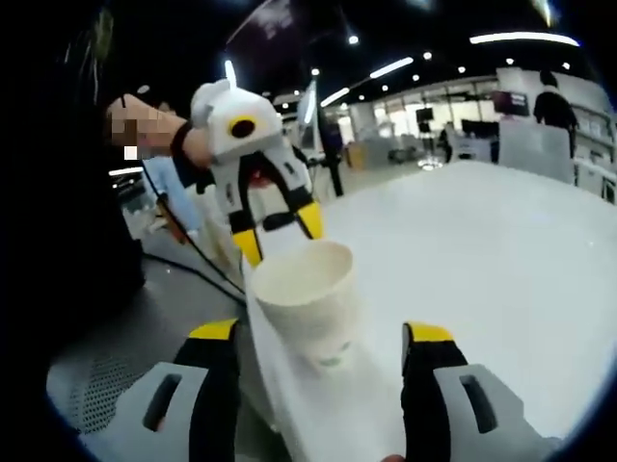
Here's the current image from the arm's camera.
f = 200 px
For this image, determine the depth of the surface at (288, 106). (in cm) 503.8 cm
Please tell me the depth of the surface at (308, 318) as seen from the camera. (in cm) 10.6 cm
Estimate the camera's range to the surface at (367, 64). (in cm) 330.6 cm
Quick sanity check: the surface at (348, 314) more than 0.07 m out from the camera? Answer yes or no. yes
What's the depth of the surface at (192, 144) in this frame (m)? 0.208 m
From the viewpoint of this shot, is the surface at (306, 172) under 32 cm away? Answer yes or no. yes
